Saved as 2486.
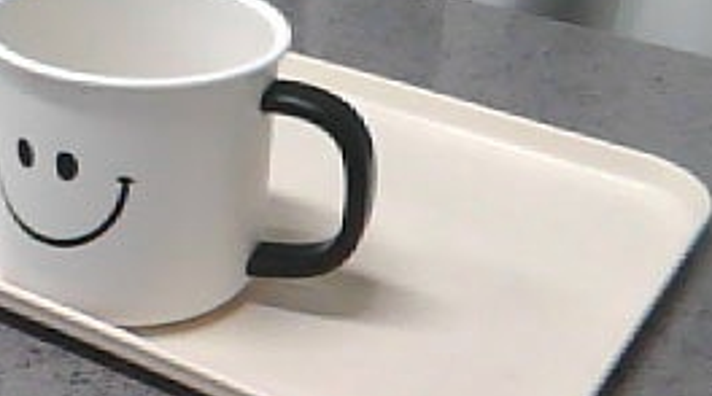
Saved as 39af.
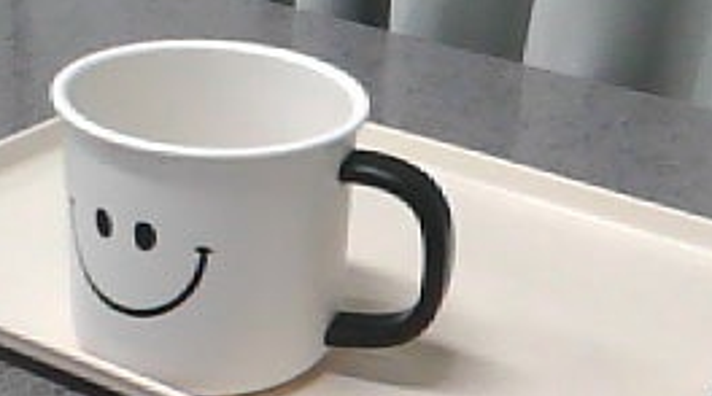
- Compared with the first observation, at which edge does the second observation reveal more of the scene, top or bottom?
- top
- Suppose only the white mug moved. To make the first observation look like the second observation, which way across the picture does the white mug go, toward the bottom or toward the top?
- toward the bottom
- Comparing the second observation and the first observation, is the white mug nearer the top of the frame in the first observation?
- yes
